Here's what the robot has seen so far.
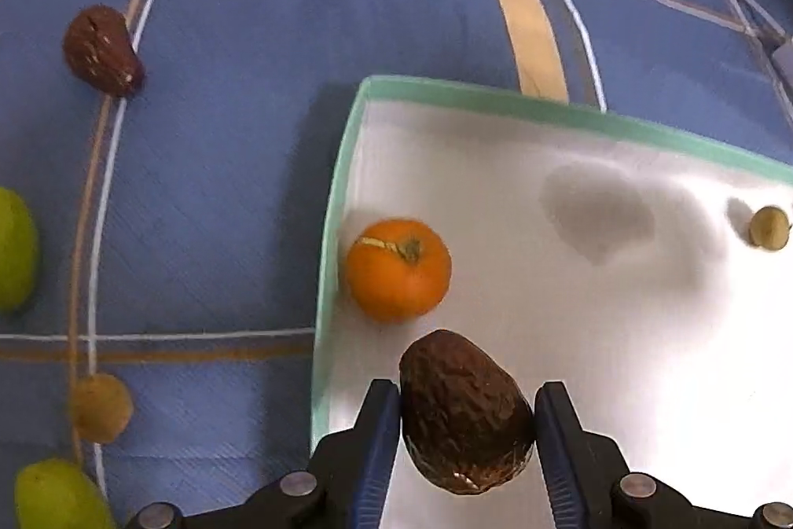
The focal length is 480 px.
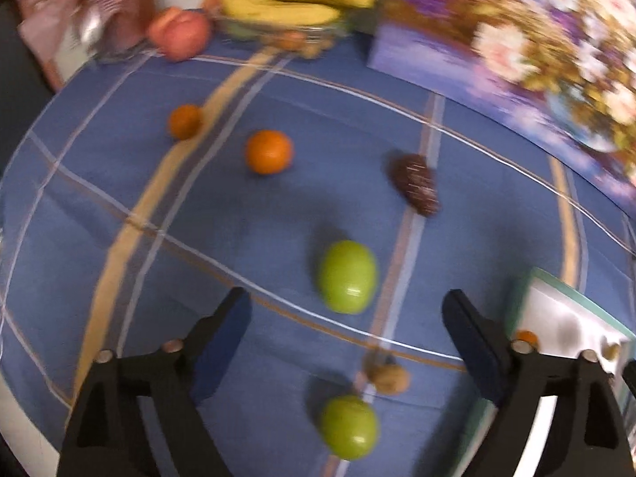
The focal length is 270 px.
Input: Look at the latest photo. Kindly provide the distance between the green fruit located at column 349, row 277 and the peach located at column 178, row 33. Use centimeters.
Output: The distance is about 35.8 cm.
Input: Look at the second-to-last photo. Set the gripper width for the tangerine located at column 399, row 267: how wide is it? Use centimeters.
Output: Close to 3.5 cm.
